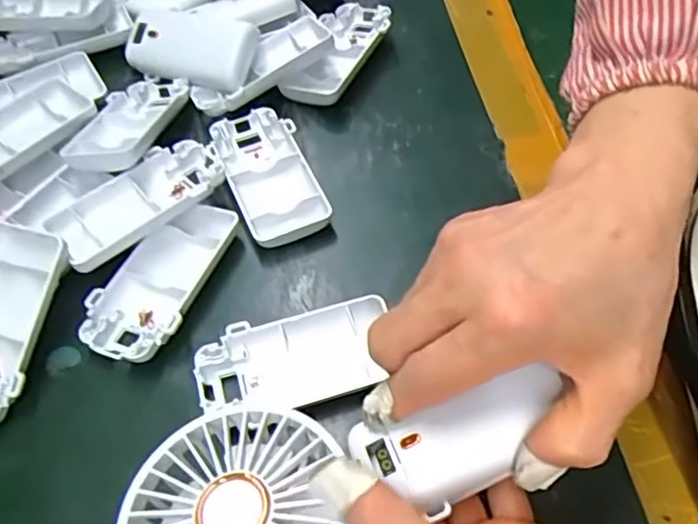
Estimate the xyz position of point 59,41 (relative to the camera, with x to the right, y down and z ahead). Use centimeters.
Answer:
(-19.9, -15.1, 43.6)

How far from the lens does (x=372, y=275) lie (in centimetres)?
32.9

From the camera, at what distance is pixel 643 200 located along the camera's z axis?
203mm

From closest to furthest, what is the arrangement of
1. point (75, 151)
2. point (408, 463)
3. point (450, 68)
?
1. point (408, 463)
2. point (75, 151)
3. point (450, 68)

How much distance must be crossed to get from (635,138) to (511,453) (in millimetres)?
123

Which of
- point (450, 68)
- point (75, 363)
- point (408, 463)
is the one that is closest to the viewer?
point (408, 463)

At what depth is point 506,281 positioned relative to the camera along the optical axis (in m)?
0.190

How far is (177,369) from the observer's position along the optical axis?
1.008ft

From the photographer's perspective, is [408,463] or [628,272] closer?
[628,272]

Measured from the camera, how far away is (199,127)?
0.406 metres

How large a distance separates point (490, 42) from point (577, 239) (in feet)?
0.887

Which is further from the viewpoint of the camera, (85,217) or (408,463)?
(85,217)

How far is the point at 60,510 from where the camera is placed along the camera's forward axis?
266 mm

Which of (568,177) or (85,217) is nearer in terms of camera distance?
(568,177)

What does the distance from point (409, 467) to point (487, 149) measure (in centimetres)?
21.5

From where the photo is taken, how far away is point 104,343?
0.306 metres

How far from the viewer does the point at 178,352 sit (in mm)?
315

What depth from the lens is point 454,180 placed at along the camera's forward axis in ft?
1.185

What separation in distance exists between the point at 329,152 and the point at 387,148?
0.120 feet

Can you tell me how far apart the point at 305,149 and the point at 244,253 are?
8.6cm

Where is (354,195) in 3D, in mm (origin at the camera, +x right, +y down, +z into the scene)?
(3, -39, 360)

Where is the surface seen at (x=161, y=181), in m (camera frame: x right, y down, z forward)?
(-0.106, -0.046, 0.356)

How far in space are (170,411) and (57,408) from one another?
0.054 meters
